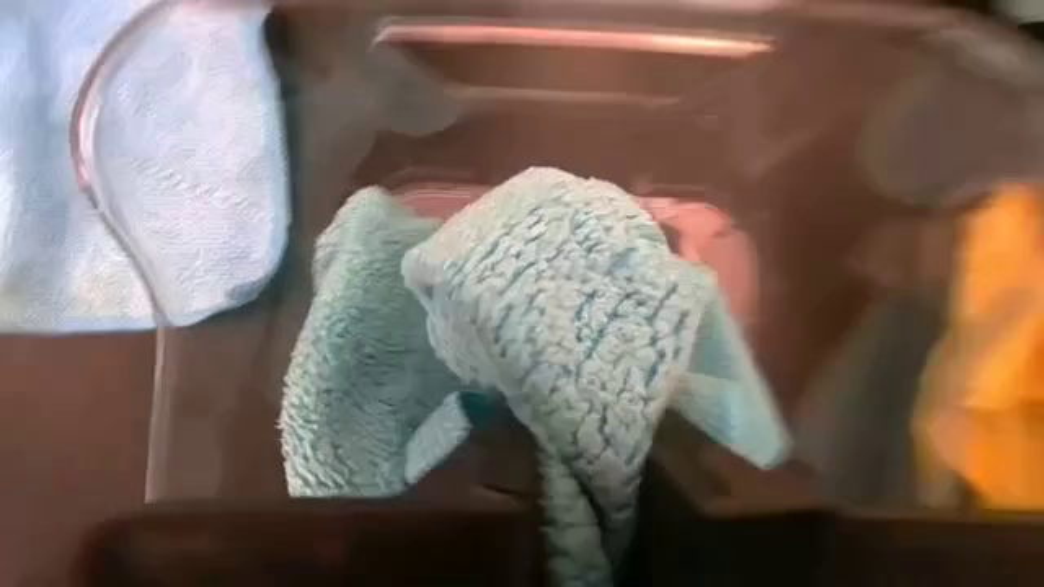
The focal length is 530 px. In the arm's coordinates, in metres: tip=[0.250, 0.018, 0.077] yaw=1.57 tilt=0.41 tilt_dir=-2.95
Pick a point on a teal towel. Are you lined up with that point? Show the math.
Teal towel: at (537, 326)
Where the gripper would land: (570, 355)
Offset right in the picture ~ -0.006 m
Offset up in the picture ~ 0.013 m
Picture right, in the arm's axes = (cos(yaw), sin(yaw)) = (cos(1.57), sin(1.57)) = (0.001, 1.000)
Picture up, in the arm's axes = (-sin(yaw), cos(yaw)) = (-1.000, 0.001)
Move = offset right * picture right + offset up * picture up = -0.006 * (0.001, 1.000) + 0.013 * (-1.000, 0.001) = (-0.013, -0.006) m
Goal = tip + move = (0.250, 0.018) + (-0.013, -0.006) = (0.237, 0.012) m
Length of the move = sqrt((-0.013)**2 + (-0.006)**2) = 0.014 m
Lined up (within 0.02 m)? 0.014 < 0.02, so yes
